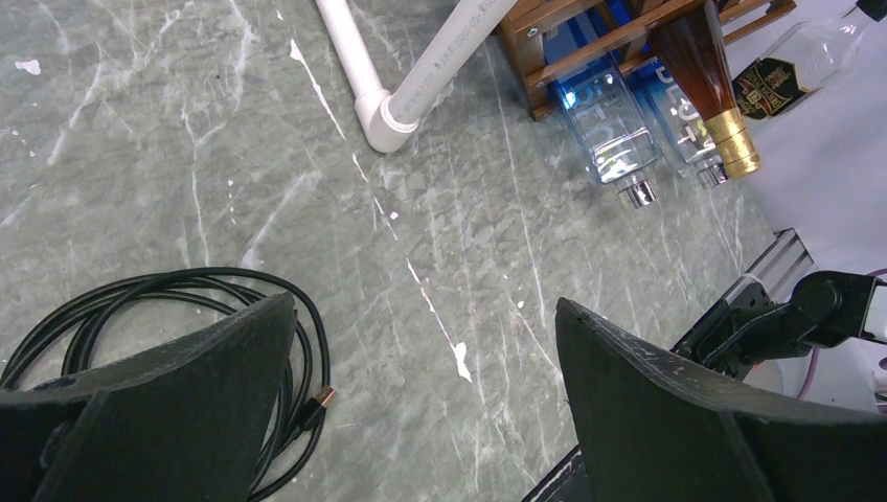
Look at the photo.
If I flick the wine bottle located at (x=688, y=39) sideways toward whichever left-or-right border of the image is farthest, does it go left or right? left
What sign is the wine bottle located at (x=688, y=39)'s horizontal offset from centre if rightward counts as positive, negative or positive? positive
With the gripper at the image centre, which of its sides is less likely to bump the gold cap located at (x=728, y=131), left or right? left
